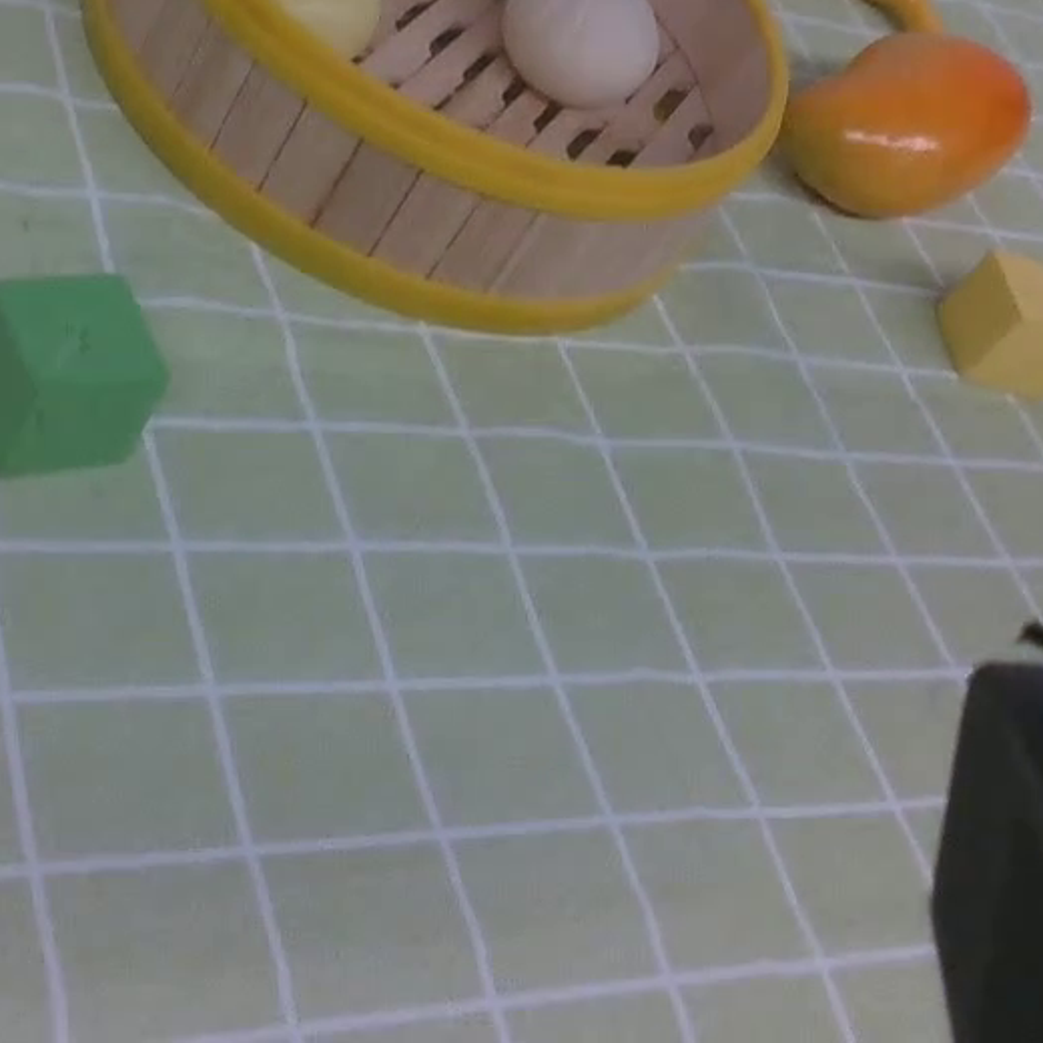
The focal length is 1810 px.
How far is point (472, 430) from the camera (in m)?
0.52
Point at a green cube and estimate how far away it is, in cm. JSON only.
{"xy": [57, 354], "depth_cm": 41.9}
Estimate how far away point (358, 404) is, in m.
0.51
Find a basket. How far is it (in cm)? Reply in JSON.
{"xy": [486, 207], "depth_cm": 49.3}
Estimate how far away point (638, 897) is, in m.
0.44
